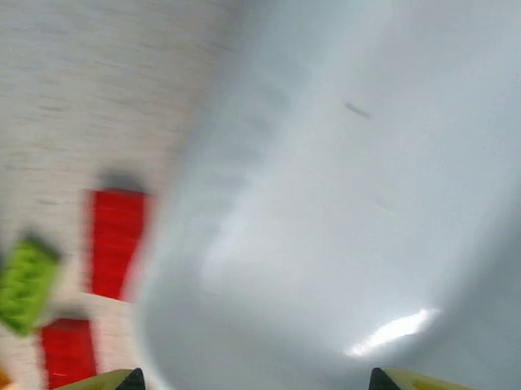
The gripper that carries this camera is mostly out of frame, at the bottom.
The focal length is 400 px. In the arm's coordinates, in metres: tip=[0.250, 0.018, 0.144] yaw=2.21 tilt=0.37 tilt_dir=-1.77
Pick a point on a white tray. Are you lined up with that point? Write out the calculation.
White tray: pixel (368, 211)
Where the gripper would land: (317, 258)
Error right in the image ~ 0.026 m
Error up in the image ~ 0.027 m
Image right, in the arm's axes = (cos(yaw), sin(yaw)) = (cos(2.21), sin(2.21)) = (-0.597, 0.803)
Image up, in the arm's axes = (-sin(yaw), cos(yaw)) = (-0.803, -0.597)
Move = error right * image right + error up * image up = 0.026 * (-0.597, 0.803) + 0.027 * (-0.803, -0.597) = (-0.037, 0.005) m
Goal = tip + move = (0.250, 0.018) + (-0.037, 0.005) = (0.213, 0.023) m
Length of the move = sqrt((-0.037)**2 + 0.005**2) = 0.037 m
Lined up (within 0.02 m)? 0.037 >= 0.02, so no
